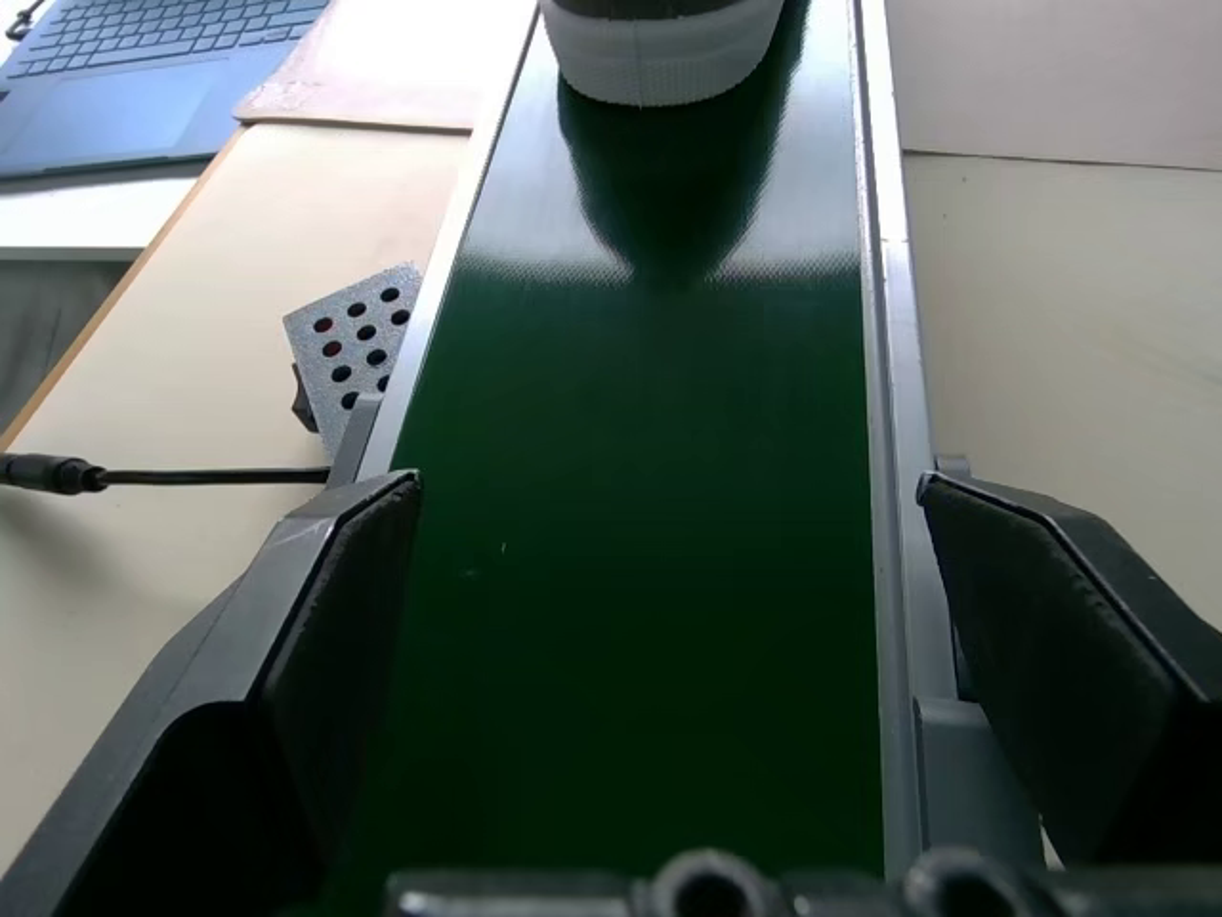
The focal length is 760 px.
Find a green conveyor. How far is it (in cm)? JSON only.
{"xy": [638, 669], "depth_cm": 10.8}
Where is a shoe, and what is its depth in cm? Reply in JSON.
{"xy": [625, 52], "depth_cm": 17.0}
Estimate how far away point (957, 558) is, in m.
0.094
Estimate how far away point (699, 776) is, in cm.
10.1
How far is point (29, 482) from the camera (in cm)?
19.0
